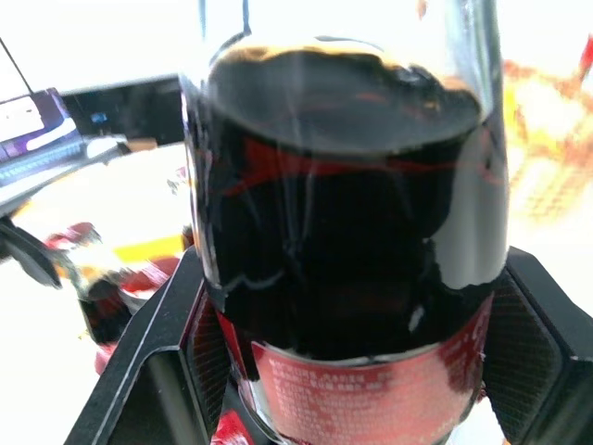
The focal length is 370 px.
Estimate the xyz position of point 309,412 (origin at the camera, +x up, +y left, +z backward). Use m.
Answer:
(-0.031, -0.003, -0.060)

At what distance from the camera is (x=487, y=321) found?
6.6cm

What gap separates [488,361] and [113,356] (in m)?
0.068

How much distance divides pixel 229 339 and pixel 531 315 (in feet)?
0.170

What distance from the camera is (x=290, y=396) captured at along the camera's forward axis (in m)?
0.060

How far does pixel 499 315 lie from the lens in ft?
0.222

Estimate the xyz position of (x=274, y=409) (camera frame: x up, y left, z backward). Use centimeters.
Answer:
(-3.3, 0.3, -6.5)

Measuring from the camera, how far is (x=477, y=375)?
0.226 feet

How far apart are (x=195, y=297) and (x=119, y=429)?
23mm

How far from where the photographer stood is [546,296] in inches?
2.45

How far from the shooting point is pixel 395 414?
0.193 ft

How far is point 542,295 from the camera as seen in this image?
0.062 metres

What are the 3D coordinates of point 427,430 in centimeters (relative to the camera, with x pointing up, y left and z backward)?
(-3.7, -2.4, -6.4)

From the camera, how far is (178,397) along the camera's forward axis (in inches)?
2.38

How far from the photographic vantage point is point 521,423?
2.44 inches

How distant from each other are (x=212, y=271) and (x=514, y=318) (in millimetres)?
54

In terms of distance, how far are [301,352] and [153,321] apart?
0.025m
